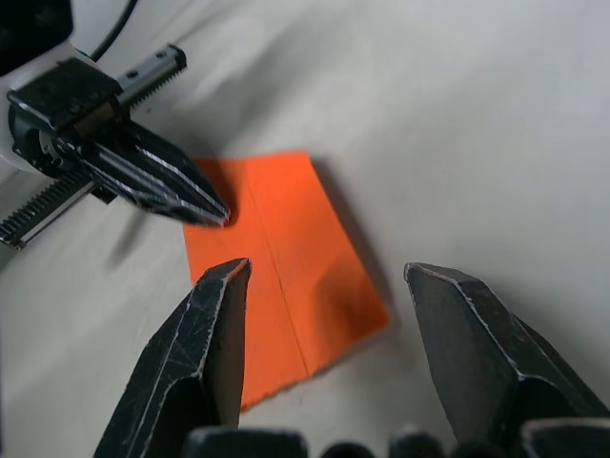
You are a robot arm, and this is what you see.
the paper at (286, 258) camera distance - 13.6 centimeters.
the surface at (395, 175) camera distance - 12.9 centimeters.
the surface at (167, 18) camera distance - 25.4 centimeters.
the surface at (108, 97) camera distance - 14.8 centimeters.
the surface at (427, 168) camera distance - 12.4 centimeters.
